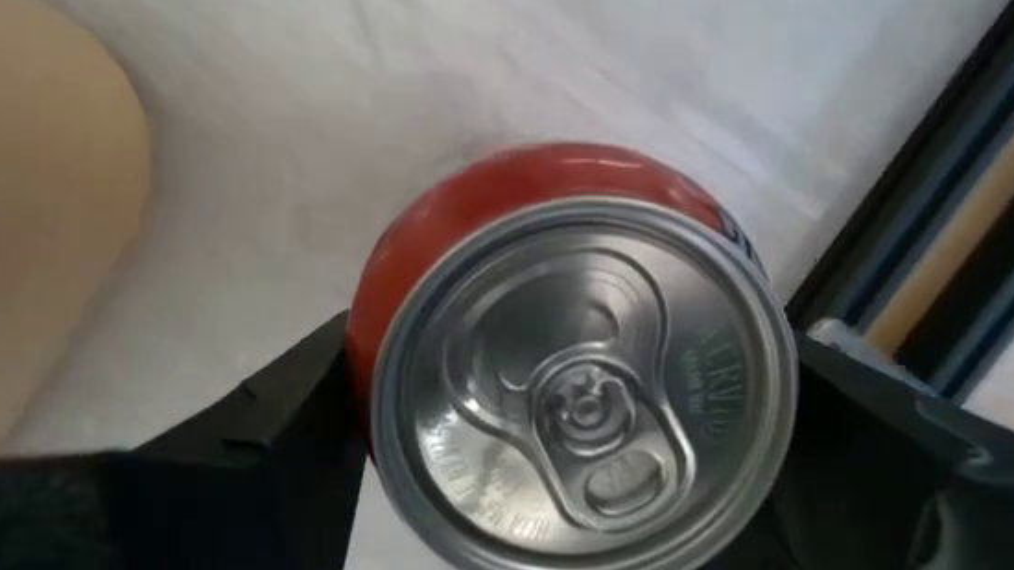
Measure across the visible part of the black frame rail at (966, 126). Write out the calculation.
Physical span ≈ 2.8 cm
Edge pixels: (936, 104), (999, 151)
Span in pixels = √((999 - 936)² + (151 - 104)²) = 79 px
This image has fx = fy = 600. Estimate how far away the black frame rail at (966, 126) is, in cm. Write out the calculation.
Depth = focal length · physical span / span in pixels = 600 · 2.8 / 79 = 21.3 cm
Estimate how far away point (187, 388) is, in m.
0.207
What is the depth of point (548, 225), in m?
0.074
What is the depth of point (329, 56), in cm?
19.6
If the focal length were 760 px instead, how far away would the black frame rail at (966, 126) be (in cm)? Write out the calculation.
Depth = focal length · physical span / span in pixels = 760 · 2.8 / 79 = 26.9 cm
